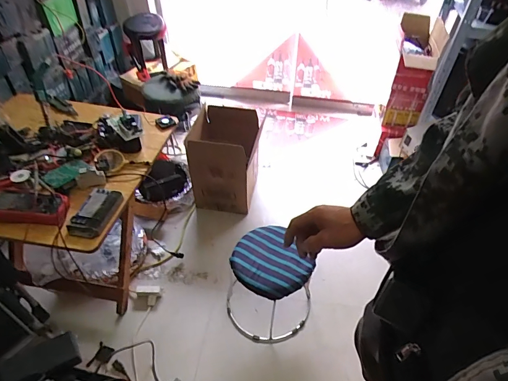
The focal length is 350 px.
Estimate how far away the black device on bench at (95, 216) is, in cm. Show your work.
Endpoints: (110, 190), (78, 236)
Actual size ≈ 16.1 cm
Size in pixels = √((110 - 78)² + (236 - 190)²) = 56 px
Depth = focal length × actual size / size in pixels = 350 × 16.1 / 56 = 100.6 cm
